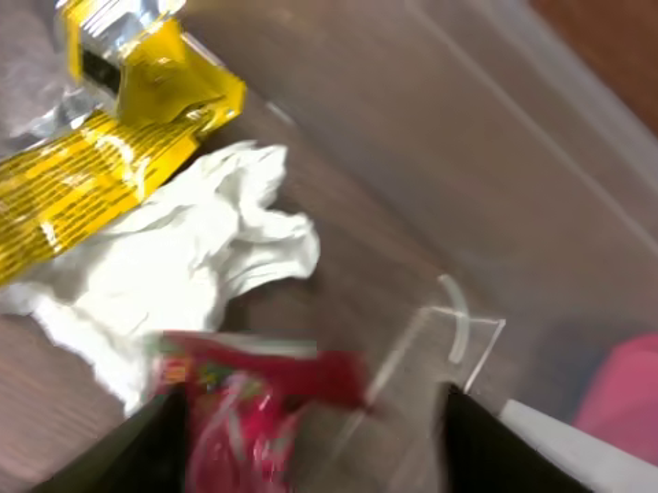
<question>closer to camera: the yellow wrapper seen at (29, 178) or the spot at (399, 91)?</question>
<answer>The yellow wrapper seen at (29, 178).</answer>
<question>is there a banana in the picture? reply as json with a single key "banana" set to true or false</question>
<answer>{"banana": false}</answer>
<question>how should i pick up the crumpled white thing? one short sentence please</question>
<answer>pinch it gently by one of its raised folds, since it looks thin and soft.</answer>
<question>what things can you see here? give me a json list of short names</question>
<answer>["yellow wrapper", "crumpled white paper or tissue", "shiny red item", "clear plastic item", "pink object", "dark gripper tips"]</answer>
<question>Find the distance between the spot at (161, 228) and the camera.</question>
<answer>0.136 m.</answer>
